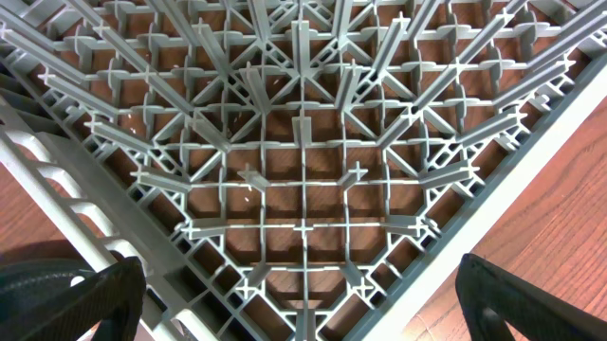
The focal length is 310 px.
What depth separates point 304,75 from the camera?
299 mm

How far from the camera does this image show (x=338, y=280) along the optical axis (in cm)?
28.6

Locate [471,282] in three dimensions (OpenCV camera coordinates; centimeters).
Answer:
(5.0, 3.3, 8.9)

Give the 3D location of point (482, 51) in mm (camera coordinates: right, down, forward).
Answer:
(181, -117, 304)

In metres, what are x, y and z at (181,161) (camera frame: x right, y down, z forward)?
(-0.111, -0.007, 0.287)

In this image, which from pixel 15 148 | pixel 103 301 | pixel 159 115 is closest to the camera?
pixel 103 301

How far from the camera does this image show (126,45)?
252mm

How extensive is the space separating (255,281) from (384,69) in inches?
8.62

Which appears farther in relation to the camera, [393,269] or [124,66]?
[124,66]

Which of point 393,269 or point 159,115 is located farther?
point 159,115

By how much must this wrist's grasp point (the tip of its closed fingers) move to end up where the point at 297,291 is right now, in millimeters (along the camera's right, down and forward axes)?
(-3, 79, 191)

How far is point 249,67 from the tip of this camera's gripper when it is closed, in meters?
0.170

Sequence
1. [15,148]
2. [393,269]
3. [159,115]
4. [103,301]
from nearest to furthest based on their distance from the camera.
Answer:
1. [103,301]
2. [15,148]
3. [393,269]
4. [159,115]

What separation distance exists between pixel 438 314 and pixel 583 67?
0.286m

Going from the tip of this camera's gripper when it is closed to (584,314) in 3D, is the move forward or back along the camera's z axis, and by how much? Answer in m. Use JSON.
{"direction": "back", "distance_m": 0.032}

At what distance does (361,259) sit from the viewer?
0.288 m

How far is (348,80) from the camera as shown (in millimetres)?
245

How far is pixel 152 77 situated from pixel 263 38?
11.9 centimetres

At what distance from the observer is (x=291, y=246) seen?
11.43 inches

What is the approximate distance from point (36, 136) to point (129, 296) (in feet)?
0.795

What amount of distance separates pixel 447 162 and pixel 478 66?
101 millimetres

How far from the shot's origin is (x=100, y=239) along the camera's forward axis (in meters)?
0.212

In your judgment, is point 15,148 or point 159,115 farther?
point 159,115

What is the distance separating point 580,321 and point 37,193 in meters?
0.271

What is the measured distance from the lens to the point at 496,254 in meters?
0.288

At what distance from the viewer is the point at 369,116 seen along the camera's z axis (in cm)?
30.1

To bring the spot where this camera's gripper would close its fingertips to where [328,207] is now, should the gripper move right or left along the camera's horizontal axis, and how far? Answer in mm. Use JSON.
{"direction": "right", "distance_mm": 27}
